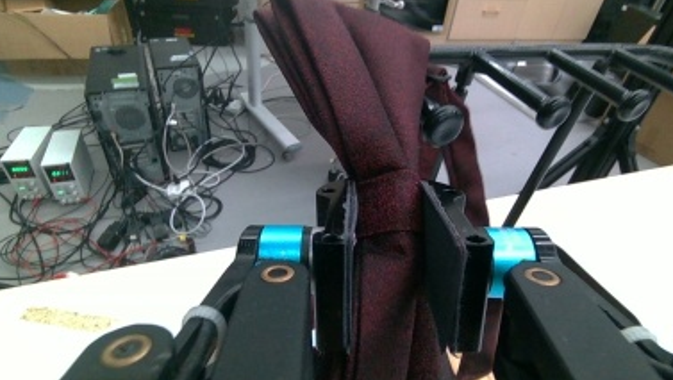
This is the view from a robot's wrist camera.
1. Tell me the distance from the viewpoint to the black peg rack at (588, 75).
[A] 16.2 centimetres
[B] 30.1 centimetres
[A] 16.2 centimetres
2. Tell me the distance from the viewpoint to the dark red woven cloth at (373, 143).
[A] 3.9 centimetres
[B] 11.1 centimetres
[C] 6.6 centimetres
[B] 11.1 centimetres
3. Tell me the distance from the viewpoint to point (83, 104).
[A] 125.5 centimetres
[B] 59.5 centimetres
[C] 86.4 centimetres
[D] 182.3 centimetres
[D] 182.3 centimetres
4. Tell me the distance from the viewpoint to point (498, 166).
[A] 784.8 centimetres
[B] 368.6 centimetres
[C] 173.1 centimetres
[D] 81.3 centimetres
[C] 173.1 centimetres
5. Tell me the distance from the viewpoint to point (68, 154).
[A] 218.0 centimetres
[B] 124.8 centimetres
[B] 124.8 centimetres
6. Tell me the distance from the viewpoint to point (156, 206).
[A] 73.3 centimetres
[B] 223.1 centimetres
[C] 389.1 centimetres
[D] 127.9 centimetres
[D] 127.9 centimetres
